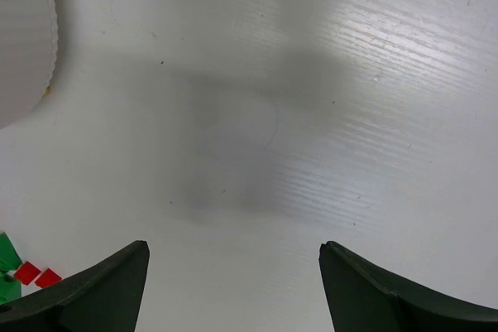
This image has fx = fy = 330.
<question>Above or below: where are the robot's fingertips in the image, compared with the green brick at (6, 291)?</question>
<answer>above</answer>
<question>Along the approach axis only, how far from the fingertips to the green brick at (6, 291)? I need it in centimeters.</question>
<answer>5.2</answer>
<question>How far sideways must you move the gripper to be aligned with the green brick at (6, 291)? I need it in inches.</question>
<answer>8.4 to the left</answer>
